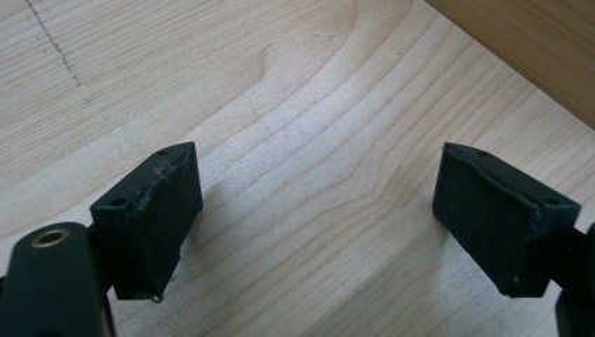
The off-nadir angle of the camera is 25 deg.
